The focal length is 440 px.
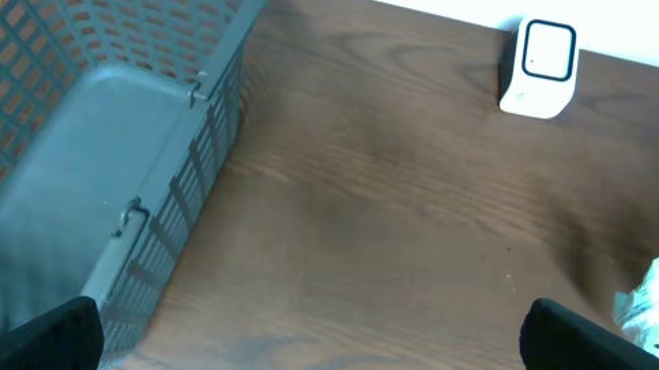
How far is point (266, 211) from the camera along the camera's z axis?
1.880ft

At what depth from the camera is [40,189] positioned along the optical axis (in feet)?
1.73

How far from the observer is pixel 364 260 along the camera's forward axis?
1.854 ft

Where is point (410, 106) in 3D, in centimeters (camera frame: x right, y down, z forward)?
(11.8, -11.6, 65.6)

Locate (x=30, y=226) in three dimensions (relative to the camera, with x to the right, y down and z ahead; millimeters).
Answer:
(-357, 50, 510)

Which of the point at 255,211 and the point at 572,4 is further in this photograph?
the point at 572,4

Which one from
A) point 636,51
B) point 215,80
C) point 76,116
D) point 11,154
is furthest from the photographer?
point 636,51

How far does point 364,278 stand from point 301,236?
0.09 metres

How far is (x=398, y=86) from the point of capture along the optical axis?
667mm

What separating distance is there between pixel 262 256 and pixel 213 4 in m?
0.30

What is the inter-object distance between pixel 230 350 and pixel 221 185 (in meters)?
0.20

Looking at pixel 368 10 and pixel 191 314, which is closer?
pixel 191 314

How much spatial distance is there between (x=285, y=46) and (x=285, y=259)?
1.073 ft

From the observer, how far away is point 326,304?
0.54m

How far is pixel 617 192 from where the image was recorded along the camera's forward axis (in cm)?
64.1

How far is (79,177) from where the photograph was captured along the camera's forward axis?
537 mm

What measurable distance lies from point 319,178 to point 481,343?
283mm

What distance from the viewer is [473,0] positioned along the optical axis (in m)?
0.69

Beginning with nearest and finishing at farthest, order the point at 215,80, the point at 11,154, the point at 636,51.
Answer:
the point at 215,80
the point at 11,154
the point at 636,51

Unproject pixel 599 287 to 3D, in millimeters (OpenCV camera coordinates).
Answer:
(346, 131, 588)

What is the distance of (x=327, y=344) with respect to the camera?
0.52 meters

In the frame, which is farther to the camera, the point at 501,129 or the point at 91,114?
the point at 501,129

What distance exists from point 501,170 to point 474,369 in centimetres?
26.6
